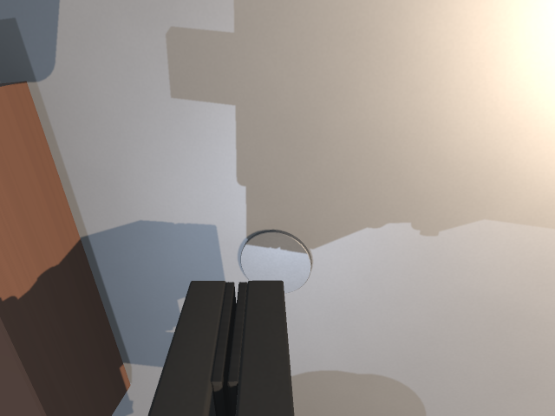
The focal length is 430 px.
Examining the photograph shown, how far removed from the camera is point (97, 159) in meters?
0.133

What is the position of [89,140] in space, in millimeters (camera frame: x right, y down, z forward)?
(-58, -21, 131)

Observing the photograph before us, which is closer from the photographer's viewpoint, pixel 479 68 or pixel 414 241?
pixel 479 68

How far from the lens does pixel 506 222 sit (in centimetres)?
11.7

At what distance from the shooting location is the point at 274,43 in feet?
0.357

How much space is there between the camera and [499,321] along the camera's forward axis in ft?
0.429

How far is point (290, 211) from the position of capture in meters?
0.128

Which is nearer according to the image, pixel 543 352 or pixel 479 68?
pixel 479 68

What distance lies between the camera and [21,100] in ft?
0.405

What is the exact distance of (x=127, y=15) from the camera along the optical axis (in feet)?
0.370

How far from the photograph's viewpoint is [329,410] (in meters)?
0.161

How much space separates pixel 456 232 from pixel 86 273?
4.82 inches

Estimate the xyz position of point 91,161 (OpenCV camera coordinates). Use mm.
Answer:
(-58, -15, 134)

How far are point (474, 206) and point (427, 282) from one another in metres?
0.028

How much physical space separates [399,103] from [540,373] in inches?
3.92

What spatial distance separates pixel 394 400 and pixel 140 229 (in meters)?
0.108

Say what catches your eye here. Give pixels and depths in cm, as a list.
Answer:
- box (1, 268): 11.6 cm
- coin (277, 259): 13.4 cm
